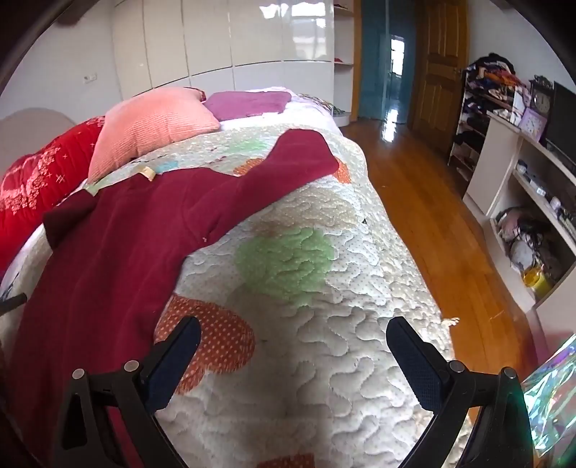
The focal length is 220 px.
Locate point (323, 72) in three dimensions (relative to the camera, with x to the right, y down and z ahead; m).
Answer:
(0.291, -1.554, 1.397)

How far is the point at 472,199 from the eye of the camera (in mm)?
1057

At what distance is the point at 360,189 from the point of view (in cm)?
35.1

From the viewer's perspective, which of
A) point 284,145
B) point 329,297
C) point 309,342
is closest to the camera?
point 309,342

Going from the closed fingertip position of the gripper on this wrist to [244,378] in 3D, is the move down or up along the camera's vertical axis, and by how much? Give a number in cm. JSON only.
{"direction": "down", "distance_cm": 5.7}

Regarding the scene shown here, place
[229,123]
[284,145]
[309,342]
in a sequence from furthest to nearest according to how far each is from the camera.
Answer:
1. [229,123]
2. [284,145]
3. [309,342]

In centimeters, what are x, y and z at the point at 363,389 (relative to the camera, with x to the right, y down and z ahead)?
(5.6, 10.1, 13.9)

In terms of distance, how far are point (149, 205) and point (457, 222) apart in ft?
5.077

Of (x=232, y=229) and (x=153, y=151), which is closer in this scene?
(x=232, y=229)

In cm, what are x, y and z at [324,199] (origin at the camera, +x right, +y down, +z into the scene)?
(4.8, -7.4, 28.4)

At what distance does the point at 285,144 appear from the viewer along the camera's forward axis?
1.257ft

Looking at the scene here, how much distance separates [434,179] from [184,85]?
2291 mm

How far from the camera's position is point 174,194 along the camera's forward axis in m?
0.299

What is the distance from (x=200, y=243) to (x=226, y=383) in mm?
146

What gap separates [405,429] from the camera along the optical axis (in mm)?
113

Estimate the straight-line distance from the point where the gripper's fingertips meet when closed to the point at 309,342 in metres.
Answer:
0.051

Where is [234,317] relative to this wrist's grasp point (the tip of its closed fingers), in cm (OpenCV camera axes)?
(-4.8, 1.7, 5.3)

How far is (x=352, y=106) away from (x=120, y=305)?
2.700 metres

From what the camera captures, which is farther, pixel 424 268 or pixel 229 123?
pixel 424 268

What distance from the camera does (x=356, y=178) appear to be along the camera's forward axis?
0.382m

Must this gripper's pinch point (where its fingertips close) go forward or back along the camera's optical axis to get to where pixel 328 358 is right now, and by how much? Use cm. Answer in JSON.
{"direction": "forward", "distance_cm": 2.8}

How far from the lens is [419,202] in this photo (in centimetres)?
124.0

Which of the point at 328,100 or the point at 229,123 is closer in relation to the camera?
the point at 229,123

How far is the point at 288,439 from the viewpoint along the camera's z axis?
0.117 metres

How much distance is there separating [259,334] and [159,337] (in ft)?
0.309

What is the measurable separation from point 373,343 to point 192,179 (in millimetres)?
337

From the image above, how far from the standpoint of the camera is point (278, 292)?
7.77 inches
